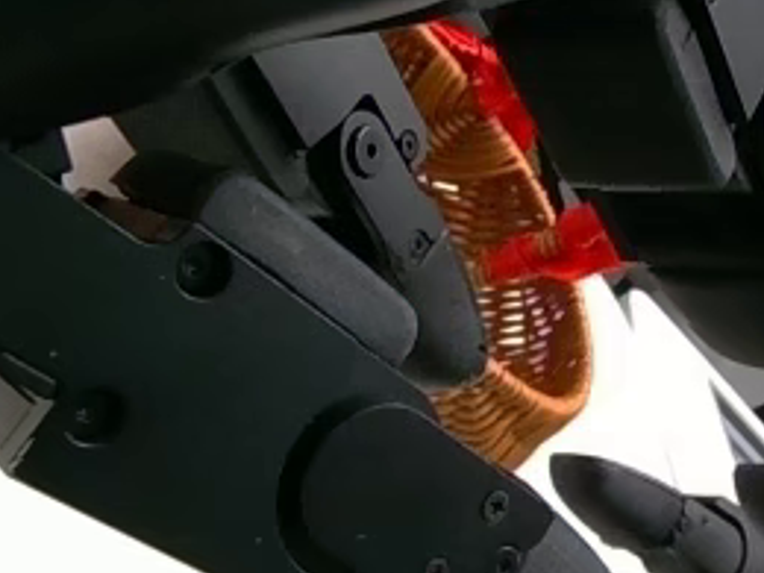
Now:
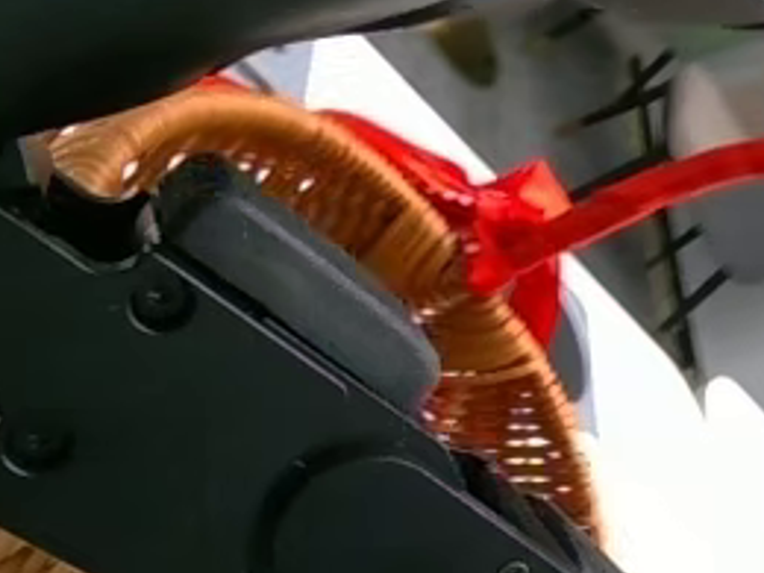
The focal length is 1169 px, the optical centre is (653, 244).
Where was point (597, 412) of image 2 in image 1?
hidden
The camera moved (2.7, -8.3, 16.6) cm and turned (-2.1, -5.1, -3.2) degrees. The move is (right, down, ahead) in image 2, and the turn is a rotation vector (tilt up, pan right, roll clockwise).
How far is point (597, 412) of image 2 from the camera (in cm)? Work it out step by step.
Match in image 1: hidden, so can't triangulate
Depth by eye ≈ 57.4 cm
